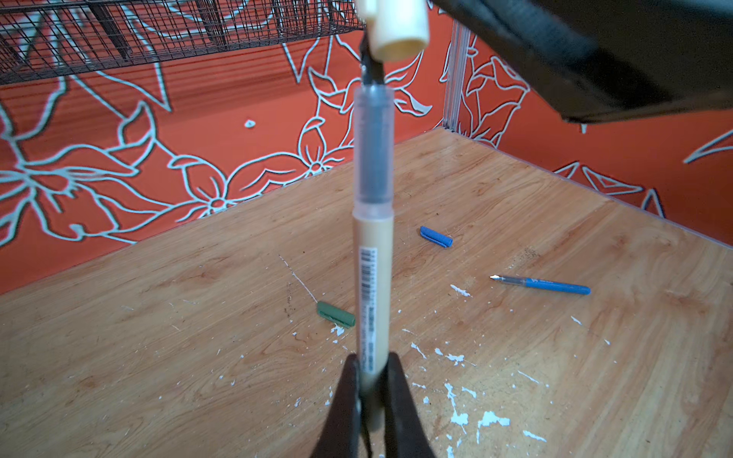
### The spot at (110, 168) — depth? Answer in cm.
Approx. 43.9 cm

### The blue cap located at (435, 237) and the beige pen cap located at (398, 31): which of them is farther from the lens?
The blue cap

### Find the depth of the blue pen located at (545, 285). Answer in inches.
Approx. 13.9 in

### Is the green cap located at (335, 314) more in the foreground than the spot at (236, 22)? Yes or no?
Yes

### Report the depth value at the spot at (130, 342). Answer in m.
Approx. 0.337 m

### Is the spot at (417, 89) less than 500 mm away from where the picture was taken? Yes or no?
No

